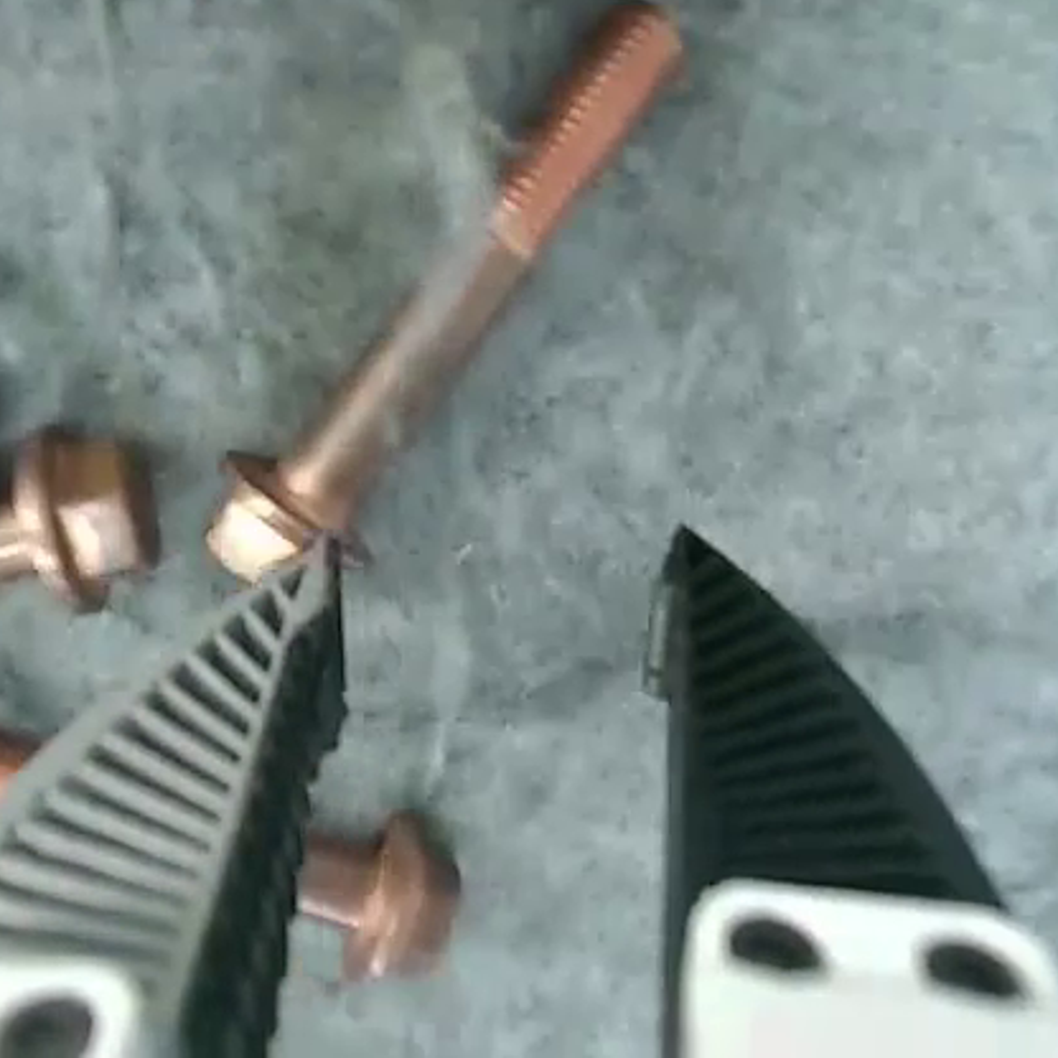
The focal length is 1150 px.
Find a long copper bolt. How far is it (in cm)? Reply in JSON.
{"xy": [288, 499], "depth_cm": 13.5}
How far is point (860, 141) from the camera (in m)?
0.138
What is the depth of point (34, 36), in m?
0.126
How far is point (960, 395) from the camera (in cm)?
14.6
